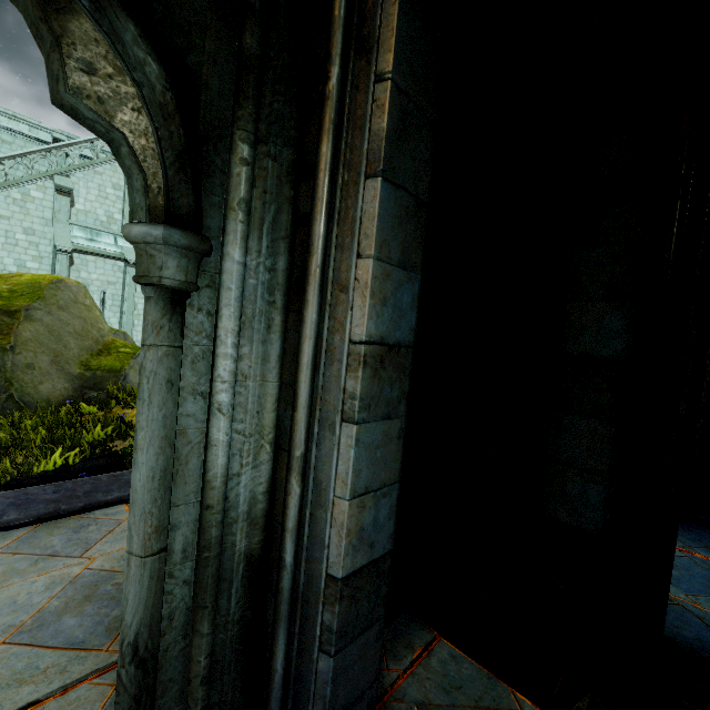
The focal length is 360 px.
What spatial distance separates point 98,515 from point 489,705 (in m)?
3.53

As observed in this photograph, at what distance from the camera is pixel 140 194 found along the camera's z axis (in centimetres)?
117

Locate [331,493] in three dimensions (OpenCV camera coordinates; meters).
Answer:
(-0.09, 0.55, 1.41)

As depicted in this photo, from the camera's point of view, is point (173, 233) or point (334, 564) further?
point (334, 564)

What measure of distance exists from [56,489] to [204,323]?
3686 millimetres

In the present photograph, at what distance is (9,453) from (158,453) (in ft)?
17.4

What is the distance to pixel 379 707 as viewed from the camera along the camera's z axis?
6.14 feet

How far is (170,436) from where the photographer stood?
51.4 inches

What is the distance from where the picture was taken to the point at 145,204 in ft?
3.87

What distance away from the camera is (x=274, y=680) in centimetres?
142

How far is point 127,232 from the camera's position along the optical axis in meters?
1.18

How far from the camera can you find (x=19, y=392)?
722 cm

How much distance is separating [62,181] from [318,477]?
983 inches

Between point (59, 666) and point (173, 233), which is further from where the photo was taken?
point (59, 666)

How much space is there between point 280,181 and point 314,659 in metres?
1.91

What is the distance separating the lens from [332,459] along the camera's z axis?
1.42 m

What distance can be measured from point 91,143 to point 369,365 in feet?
94.2

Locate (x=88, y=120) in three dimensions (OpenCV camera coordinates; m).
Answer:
(-0.80, -0.71, 1.07)

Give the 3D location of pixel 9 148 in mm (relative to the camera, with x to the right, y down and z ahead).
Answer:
(-18784, -11246, 19297)

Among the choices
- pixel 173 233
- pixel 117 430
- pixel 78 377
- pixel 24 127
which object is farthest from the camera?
pixel 24 127

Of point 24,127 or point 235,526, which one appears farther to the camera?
point 24,127

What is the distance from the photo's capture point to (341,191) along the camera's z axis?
1.37m

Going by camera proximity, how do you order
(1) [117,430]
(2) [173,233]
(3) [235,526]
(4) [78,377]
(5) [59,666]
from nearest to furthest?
1. (2) [173,233]
2. (3) [235,526]
3. (5) [59,666]
4. (1) [117,430]
5. (4) [78,377]
